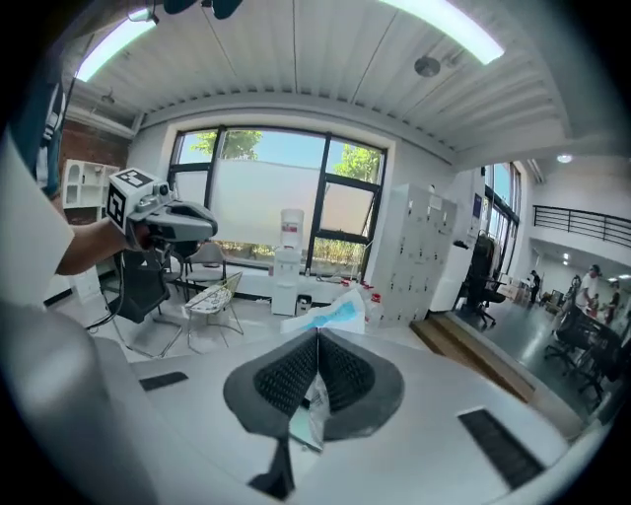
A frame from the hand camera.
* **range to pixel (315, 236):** 248cm
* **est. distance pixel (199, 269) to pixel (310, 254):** 183cm
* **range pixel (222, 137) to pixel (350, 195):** 251cm
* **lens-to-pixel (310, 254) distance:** 251cm
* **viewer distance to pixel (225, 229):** 238cm
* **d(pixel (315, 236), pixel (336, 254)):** 50cm
